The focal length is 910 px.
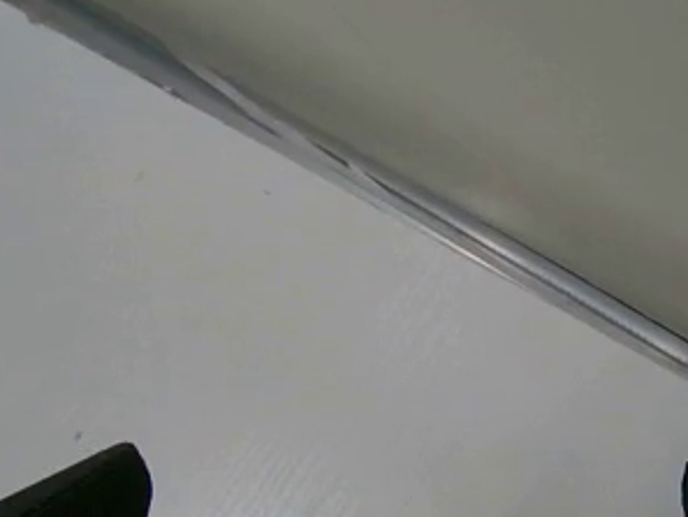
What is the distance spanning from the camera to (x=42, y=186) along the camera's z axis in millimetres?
499

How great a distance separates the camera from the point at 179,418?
1.409 ft

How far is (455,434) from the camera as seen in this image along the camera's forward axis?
0.404 metres

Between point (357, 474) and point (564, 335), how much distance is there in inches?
4.54

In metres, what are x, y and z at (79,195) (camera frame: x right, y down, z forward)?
(-0.134, -0.031, 0.493)

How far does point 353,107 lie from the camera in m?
0.451

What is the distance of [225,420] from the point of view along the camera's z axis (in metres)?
0.425

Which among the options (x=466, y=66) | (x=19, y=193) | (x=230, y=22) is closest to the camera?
(x=466, y=66)

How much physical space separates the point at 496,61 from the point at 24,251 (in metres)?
0.267

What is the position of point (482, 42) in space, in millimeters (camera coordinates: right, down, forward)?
(52, -79, 343)

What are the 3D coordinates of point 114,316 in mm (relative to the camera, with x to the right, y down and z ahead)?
(-111, 29, 458)

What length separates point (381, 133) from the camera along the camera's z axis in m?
0.453

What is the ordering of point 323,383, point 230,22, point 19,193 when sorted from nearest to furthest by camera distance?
1. point 323,383
2. point 230,22
3. point 19,193

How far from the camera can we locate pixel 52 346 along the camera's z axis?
17.98 inches

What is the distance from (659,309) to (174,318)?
232 millimetres

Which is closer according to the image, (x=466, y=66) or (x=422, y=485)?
(x=466, y=66)

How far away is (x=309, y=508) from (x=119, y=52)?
279 mm

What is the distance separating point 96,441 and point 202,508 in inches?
2.40

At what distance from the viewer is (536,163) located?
0.383 metres

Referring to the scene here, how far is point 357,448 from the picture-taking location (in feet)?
1.341

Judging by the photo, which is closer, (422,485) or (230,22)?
(422,485)

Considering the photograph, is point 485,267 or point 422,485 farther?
point 485,267

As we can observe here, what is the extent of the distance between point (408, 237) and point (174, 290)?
0.386 ft
